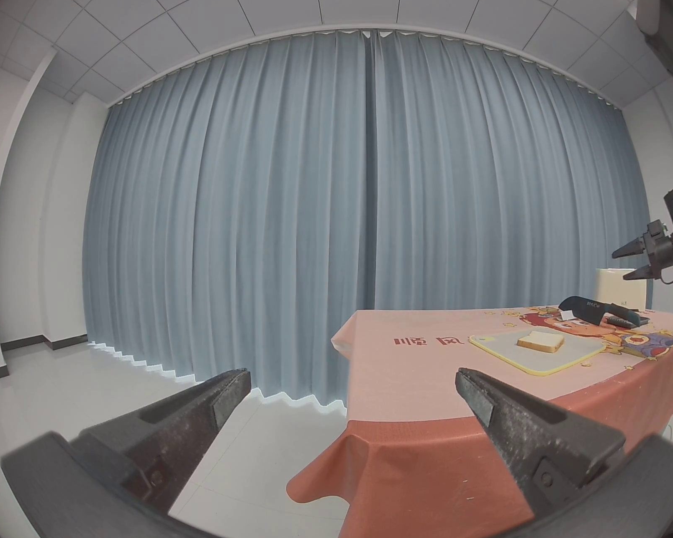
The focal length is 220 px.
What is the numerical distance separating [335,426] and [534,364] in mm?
1143

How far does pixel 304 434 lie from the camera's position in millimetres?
996

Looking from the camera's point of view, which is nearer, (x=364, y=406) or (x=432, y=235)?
(x=364, y=406)

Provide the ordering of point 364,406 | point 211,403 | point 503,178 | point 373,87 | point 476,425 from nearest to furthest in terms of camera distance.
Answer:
point 211,403, point 476,425, point 364,406, point 503,178, point 373,87

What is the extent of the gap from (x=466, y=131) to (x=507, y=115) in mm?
440

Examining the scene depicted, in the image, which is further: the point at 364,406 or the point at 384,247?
the point at 384,247

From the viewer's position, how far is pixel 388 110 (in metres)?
1.191

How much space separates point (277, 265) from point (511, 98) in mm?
2105

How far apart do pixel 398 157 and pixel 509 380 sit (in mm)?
1295

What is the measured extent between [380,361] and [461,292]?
107.8 cm

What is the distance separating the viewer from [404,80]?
1.156m

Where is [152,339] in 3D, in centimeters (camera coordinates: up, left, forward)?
(-56.9, 149.3, 140.5)

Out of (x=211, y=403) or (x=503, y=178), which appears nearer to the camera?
(x=211, y=403)

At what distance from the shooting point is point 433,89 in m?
1.149

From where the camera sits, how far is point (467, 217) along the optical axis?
116.1 cm

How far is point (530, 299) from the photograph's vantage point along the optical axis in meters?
1.124

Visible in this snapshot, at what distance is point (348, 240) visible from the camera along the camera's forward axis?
122.0cm

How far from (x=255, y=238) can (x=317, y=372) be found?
0.913 metres

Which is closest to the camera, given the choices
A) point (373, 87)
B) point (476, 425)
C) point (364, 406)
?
point (476, 425)

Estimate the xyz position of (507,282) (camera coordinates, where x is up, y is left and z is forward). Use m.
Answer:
(-0.083, -1.053, 1.126)

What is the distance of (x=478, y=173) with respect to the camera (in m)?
1.140

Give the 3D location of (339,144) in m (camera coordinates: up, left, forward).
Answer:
(0.769, -0.013, 1.229)

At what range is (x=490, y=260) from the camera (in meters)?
1.141
